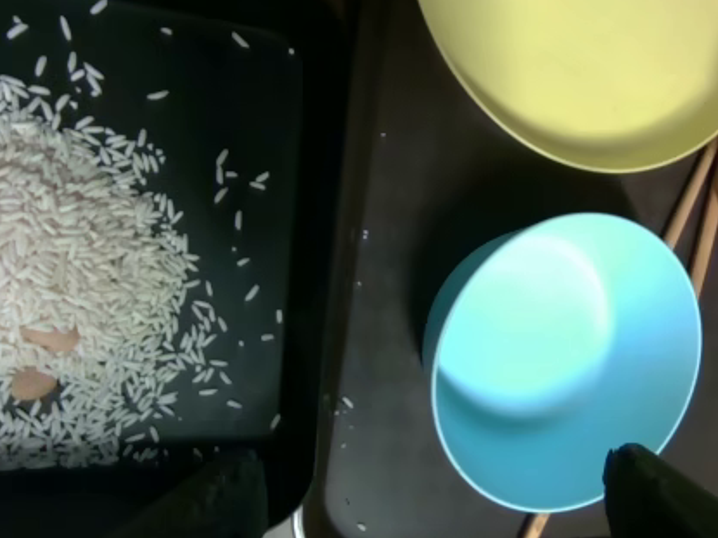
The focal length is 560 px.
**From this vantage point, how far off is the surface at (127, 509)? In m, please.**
The depth is 0.213 m.

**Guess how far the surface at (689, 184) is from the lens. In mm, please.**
It's roughly 258 mm from the lens.

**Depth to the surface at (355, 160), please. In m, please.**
Around 0.223 m.

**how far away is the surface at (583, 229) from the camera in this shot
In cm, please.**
21.3 cm, roughly.

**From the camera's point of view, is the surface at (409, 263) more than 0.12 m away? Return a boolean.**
true

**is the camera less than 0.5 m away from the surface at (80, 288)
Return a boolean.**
true

